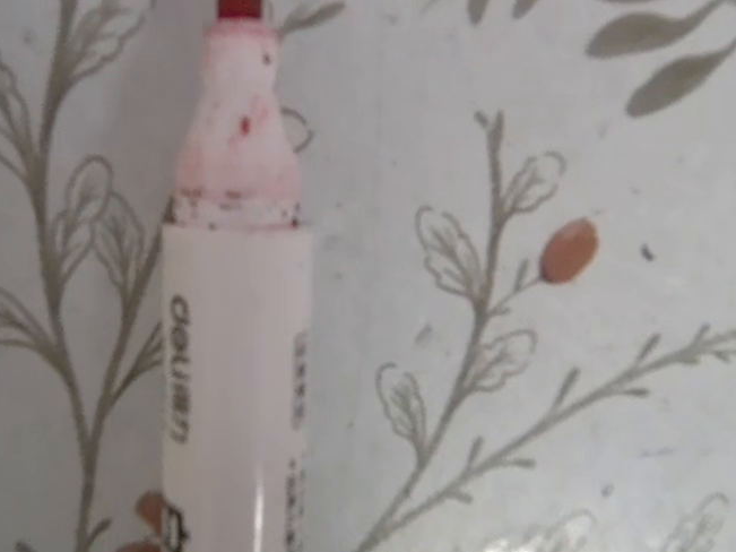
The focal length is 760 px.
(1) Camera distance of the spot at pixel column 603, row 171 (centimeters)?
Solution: It's about 9.5 cm away.
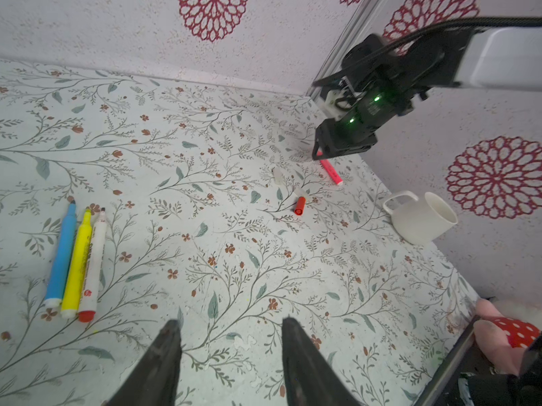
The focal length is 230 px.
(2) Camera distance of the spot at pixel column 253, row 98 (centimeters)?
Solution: It's about 65.4 cm away.
